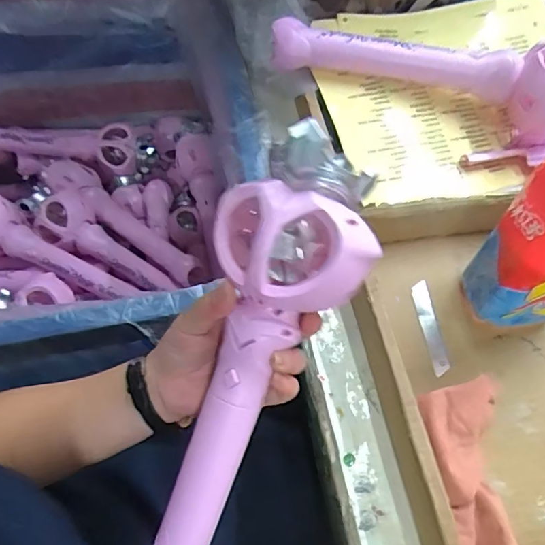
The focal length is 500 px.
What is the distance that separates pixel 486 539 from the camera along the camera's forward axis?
35.6cm

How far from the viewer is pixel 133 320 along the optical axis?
1.493 ft

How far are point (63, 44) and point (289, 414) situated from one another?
67.5 cm

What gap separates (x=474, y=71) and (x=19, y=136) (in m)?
0.733

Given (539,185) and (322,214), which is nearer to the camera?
(322,214)

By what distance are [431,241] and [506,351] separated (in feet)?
0.447

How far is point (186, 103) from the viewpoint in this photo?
37.70 inches

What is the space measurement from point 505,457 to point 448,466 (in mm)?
73

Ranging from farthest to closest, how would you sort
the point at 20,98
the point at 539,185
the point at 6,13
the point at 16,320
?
1. the point at 20,98
2. the point at 6,13
3. the point at 16,320
4. the point at 539,185

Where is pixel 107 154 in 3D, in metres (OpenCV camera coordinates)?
(-0.283, -0.199, 0.887)

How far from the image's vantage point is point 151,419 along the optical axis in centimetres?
35.5

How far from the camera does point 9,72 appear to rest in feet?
2.680

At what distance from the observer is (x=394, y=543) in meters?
0.375

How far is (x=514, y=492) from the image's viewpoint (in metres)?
0.395

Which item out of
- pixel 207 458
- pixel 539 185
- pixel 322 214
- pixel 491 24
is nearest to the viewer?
pixel 322 214

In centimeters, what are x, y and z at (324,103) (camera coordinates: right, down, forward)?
(5.8, -18.2, 56.5)

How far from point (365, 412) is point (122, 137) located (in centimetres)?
67.0

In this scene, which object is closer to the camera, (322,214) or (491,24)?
(322,214)

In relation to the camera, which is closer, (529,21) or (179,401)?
(179,401)

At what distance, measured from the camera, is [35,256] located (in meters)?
0.749

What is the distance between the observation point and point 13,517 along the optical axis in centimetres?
24.5

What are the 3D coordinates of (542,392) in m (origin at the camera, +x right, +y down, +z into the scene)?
(0.248, 0.111, 0.444)

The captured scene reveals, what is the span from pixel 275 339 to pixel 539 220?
0.226m
